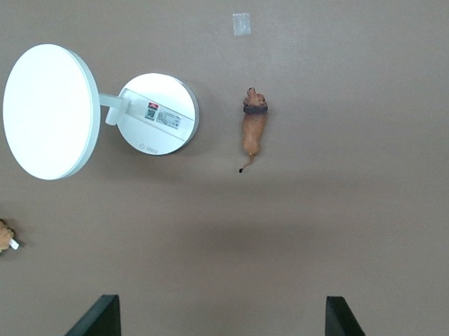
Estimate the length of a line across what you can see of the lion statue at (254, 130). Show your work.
Actual size: about 3.1 cm
Endpoints: (241, 129), (263, 131)
Size in the image = sqrt((263 - 241)^2 + (131 - 129)^2) = 22 px
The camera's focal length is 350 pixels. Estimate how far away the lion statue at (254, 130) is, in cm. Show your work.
Distance = focal length * actual size / size in the image = 350 * 3.1 / 22 = 49.3 cm
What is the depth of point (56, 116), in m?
0.298
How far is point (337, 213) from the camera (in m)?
0.554
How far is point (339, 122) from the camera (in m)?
0.527
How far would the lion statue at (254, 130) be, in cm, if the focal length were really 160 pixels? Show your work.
Distance = focal length * actual size / size in the image = 160 * 3.1 / 22 = 22.5 cm
